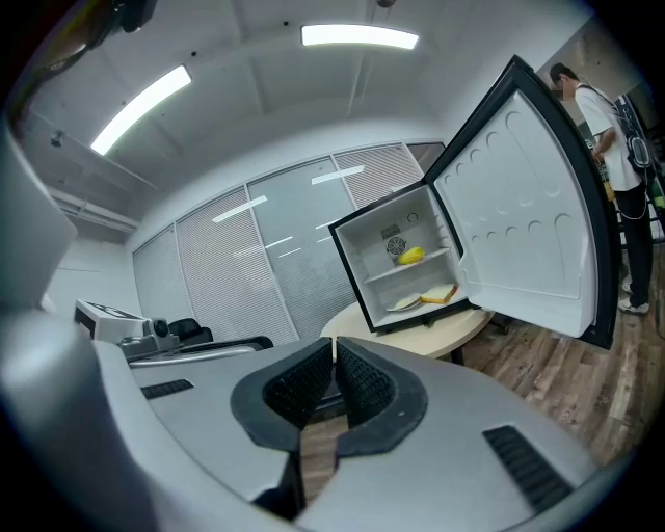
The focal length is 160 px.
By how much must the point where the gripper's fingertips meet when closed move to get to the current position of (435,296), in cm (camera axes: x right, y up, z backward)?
(37.0, -6.8, -38.9)

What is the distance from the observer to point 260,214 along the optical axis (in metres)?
1.589

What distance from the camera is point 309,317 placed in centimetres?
151.6

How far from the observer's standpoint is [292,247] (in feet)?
5.169

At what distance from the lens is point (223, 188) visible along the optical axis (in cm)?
157.9

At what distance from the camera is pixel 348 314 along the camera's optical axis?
3.174ft

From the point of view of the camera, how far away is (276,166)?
1.648 meters

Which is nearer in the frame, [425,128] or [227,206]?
[227,206]

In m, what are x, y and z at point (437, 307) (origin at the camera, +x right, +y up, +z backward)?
(0.362, -0.154, -0.477)

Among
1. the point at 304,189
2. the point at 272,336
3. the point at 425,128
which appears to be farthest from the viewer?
the point at 425,128

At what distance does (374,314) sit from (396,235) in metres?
0.371

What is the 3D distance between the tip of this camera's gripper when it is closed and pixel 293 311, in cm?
152.4

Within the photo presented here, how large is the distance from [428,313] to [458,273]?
179 mm

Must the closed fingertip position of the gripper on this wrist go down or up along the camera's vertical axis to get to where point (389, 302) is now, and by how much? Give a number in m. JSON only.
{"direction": "down", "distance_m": 0.123}

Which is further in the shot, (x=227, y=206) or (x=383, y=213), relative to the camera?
(x=227, y=206)

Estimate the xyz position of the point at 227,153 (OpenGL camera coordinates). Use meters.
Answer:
(-1.441, 1.480, -1.618)

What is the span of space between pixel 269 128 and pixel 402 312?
262.0 cm

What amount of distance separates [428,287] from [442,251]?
0.733 ft

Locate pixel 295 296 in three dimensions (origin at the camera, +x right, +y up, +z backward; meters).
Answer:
(-0.384, -0.340, -1.527)

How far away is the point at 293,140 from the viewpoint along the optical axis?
169.9cm

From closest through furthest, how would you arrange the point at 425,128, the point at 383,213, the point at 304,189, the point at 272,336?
the point at 383,213, the point at 272,336, the point at 304,189, the point at 425,128

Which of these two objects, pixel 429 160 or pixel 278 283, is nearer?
pixel 278 283

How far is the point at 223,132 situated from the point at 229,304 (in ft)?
8.011

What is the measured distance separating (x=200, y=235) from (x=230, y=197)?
57.6cm

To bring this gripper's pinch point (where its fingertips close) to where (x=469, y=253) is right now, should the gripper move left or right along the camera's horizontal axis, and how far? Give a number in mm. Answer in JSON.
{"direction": "right", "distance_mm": 387}

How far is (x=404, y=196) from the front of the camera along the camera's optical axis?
1.619ft

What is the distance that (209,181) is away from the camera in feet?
5.163
